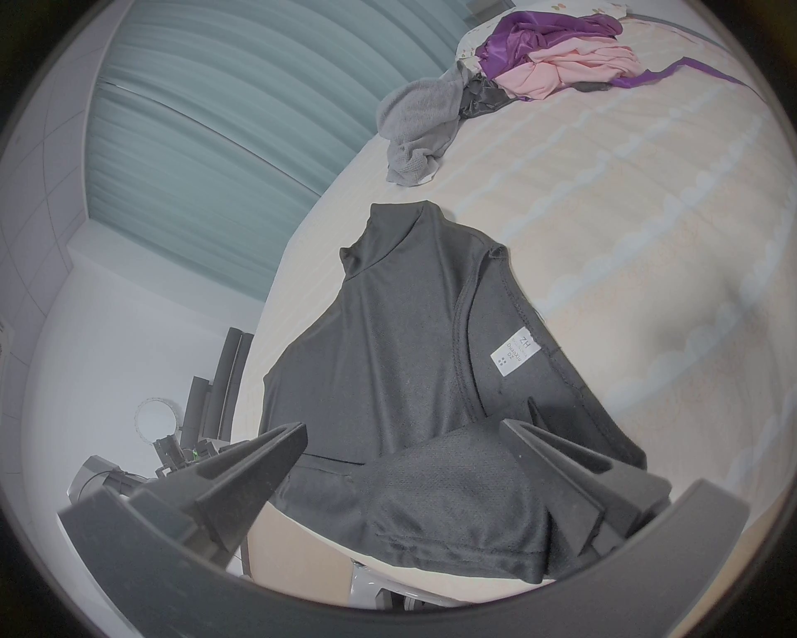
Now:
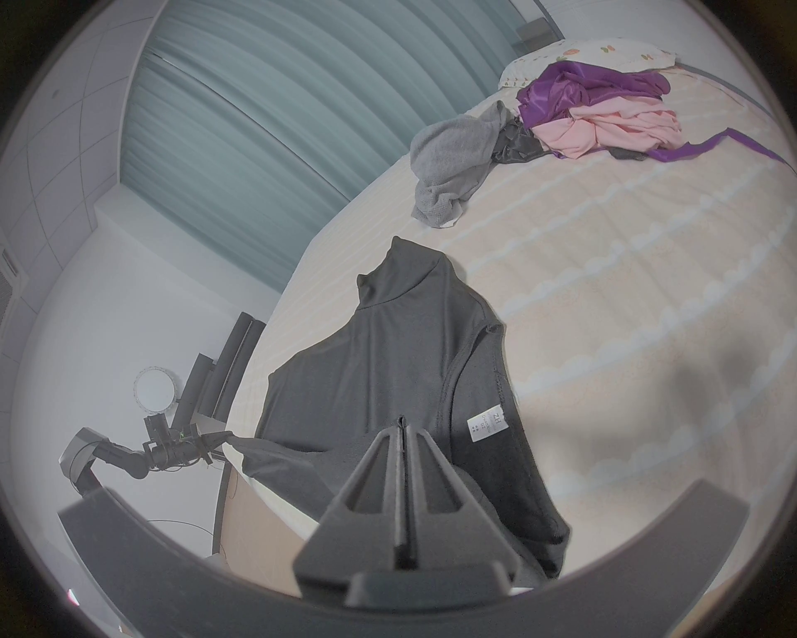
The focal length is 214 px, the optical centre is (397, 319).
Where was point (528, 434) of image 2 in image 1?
[566, 350]
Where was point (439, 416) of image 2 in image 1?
[456, 360]
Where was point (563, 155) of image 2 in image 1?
[530, 98]
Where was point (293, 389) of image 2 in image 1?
[289, 383]
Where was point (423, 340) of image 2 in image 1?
[421, 287]
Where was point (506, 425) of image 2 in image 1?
[537, 347]
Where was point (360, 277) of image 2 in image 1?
[342, 250]
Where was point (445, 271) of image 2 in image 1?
[432, 215]
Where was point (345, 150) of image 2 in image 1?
[310, 145]
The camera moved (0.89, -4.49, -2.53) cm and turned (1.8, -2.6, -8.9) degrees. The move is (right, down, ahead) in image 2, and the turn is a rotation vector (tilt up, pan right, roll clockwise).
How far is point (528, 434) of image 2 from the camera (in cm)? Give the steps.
In image 1: (566, 350)
Lens distortion: too large to triangulate
Depth by eye ≈ 13.1 cm
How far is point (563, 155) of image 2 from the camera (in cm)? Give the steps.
In image 1: (530, 98)
Lens distortion: too large to triangulate
Depth by eye ≈ 22.3 cm
